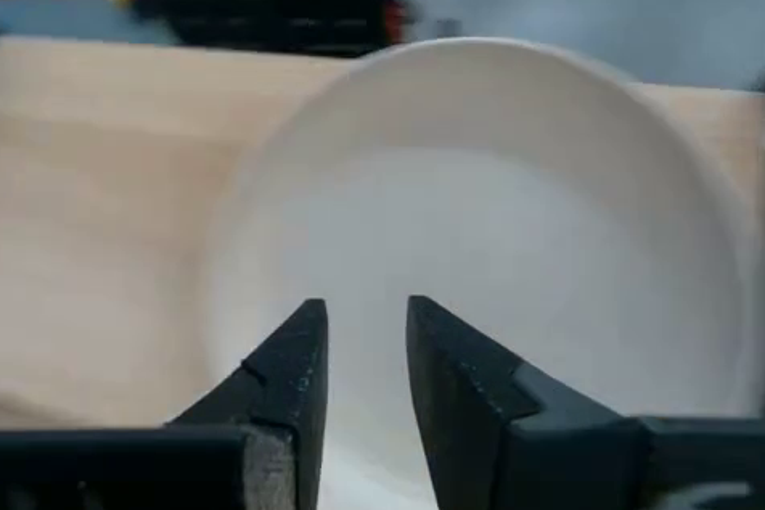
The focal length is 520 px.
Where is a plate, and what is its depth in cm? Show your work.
Position in the image: (478, 180)
Edges: (210, 349), (728, 181)
Span in pixels = sqrt((728 - 210)^2 + (349 - 181)^2) = 545 px
Real span ≈ 22.6 cm
Depth = focal length * real span / span in pixels = 520 * 22.6 / 545 = 21.6 cm
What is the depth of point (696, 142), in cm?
21.1
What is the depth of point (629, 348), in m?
0.205
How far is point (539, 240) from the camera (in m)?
0.220
